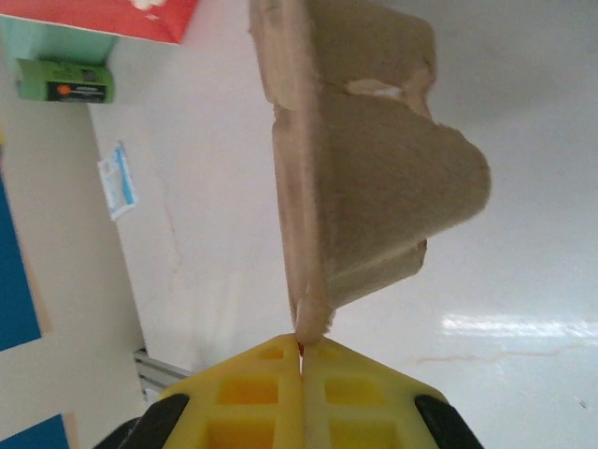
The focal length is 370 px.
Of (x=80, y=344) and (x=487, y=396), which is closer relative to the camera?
(x=487, y=396)

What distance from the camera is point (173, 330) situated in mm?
518

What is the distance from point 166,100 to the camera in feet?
1.362

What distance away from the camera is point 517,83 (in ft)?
0.571

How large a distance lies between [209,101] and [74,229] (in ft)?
1.349

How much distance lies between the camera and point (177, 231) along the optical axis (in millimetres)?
453

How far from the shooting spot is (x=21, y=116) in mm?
590

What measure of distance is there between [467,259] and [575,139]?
0.255ft

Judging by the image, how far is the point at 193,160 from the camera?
0.396 metres

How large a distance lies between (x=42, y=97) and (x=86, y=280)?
299 millimetres

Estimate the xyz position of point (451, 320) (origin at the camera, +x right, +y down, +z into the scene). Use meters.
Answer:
(0.093, 0.057, 0.219)

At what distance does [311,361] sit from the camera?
77 millimetres

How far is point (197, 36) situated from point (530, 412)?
1.284ft

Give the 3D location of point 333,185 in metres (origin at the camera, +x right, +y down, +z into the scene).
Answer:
(0.007, -0.007, 0.069)

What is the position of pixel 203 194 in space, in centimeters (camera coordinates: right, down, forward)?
(-10.1, -3.3, 39.4)

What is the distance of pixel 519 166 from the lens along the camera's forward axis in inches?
7.08

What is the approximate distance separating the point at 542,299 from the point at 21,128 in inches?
28.50

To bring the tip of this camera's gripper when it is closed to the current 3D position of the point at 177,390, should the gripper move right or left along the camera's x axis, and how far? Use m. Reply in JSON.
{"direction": "left", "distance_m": 0.023}

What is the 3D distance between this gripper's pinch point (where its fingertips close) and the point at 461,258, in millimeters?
148

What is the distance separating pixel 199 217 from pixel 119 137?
22.9cm

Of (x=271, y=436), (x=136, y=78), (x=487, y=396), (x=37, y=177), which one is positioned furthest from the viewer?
(x=37, y=177)

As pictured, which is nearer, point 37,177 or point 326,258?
point 326,258

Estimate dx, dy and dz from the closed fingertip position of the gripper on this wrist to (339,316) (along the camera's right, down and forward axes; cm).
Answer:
(3.1, 3.7, 19.0)

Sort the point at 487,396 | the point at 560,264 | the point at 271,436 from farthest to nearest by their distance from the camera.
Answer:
1. the point at 487,396
2. the point at 560,264
3. the point at 271,436

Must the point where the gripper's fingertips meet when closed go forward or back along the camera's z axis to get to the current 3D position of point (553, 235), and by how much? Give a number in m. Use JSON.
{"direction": "forward", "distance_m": 0.081}

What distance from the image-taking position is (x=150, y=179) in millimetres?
481

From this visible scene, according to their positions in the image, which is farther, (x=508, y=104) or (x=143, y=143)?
(x=143, y=143)
